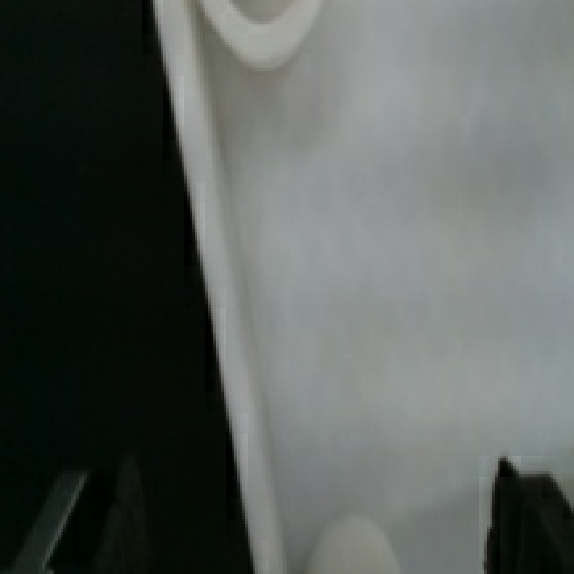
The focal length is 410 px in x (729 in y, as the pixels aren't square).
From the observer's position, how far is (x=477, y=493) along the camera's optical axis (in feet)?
0.504

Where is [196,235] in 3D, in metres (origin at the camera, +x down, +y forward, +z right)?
(-0.010, 0.139, -0.030)

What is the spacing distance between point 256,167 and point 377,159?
0.132 feet

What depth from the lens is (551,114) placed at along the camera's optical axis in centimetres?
13.8

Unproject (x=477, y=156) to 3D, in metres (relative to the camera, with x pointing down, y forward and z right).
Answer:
(-0.025, 0.139, 0.064)

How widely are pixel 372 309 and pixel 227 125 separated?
6.0cm

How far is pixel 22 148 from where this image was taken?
13.4 centimetres

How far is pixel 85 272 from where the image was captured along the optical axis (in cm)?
14.0

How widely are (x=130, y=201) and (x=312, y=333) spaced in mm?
65

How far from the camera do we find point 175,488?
5.89 inches

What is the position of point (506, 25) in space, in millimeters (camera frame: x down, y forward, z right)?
(-48, 134, 72)

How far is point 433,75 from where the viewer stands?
135 millimetres

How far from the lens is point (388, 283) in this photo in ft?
0.468

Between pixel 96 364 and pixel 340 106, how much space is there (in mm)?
96

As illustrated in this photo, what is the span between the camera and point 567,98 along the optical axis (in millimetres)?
138

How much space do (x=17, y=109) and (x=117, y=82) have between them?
32 mm

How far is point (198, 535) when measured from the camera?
152 millimetres
